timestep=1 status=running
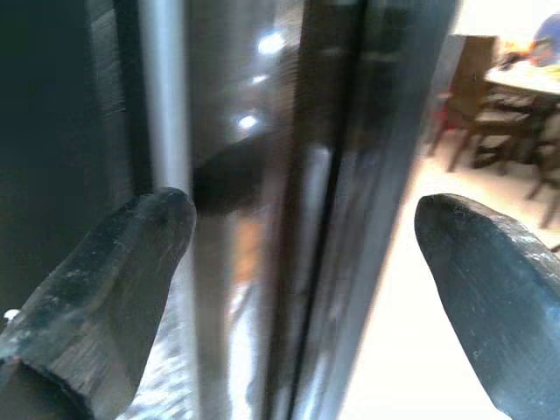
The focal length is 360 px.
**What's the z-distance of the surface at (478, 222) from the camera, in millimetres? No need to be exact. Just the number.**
72

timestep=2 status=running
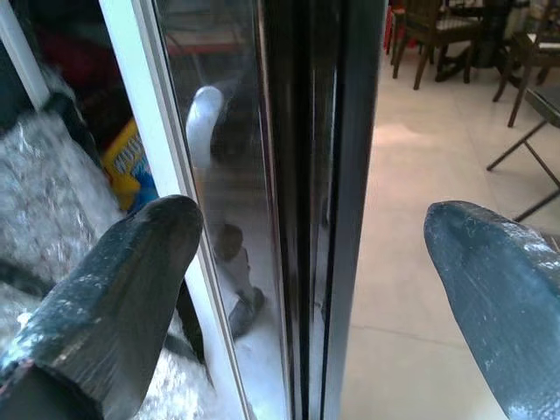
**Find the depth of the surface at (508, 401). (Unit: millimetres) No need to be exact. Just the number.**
68

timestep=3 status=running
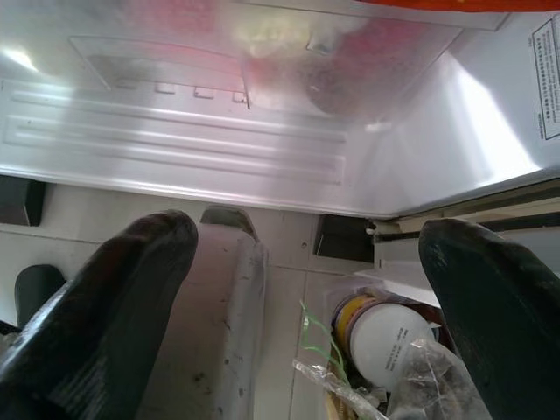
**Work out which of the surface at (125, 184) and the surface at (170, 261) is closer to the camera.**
surface at (170, 261)

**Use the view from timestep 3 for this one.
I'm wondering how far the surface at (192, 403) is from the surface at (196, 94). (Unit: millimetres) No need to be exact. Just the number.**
428

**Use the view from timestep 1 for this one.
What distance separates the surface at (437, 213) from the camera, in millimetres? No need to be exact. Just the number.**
88

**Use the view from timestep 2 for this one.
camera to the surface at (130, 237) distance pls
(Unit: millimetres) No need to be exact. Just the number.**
69

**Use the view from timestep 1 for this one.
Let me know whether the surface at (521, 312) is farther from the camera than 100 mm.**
No.

